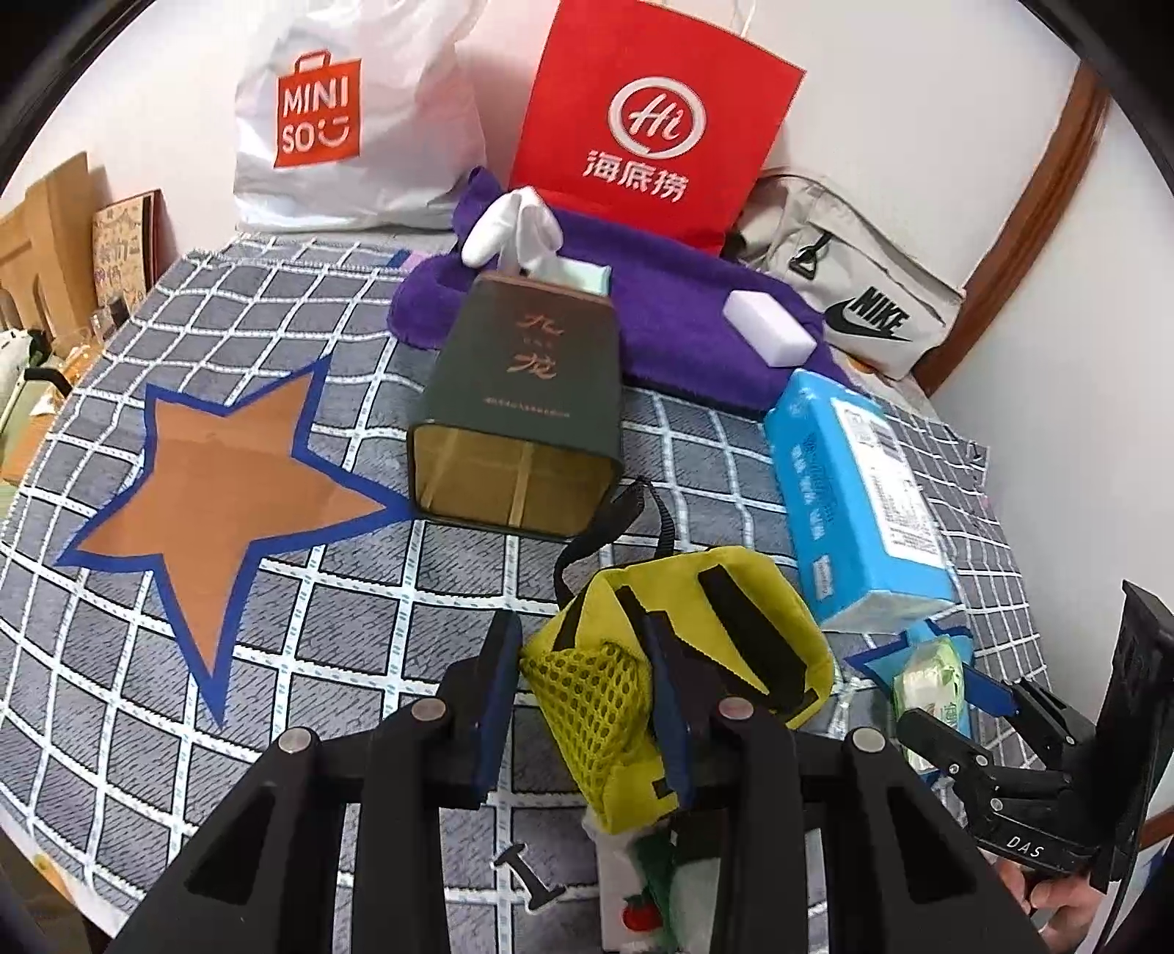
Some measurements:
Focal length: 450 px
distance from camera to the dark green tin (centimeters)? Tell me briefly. Roughly 16cm from the viewpoint.
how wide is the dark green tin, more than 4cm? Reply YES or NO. YES
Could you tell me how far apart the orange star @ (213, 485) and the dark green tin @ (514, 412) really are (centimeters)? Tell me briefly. Roughly 15cm.
